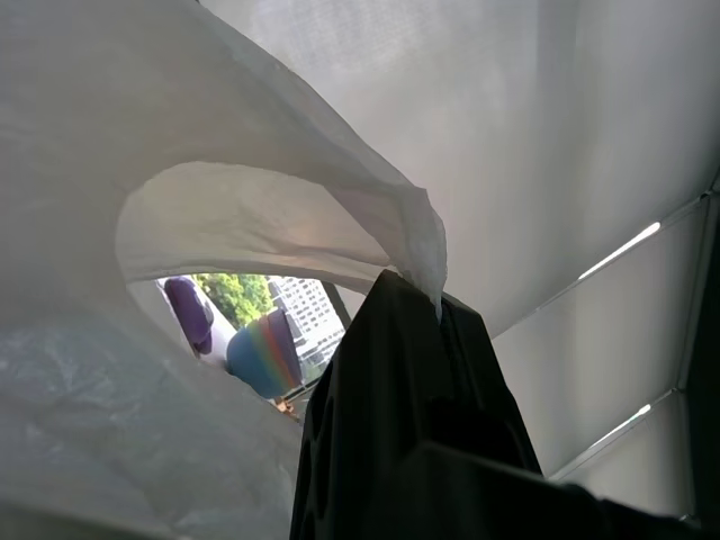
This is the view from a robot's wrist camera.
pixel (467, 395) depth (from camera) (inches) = 3
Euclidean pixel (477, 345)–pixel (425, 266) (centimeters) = 2
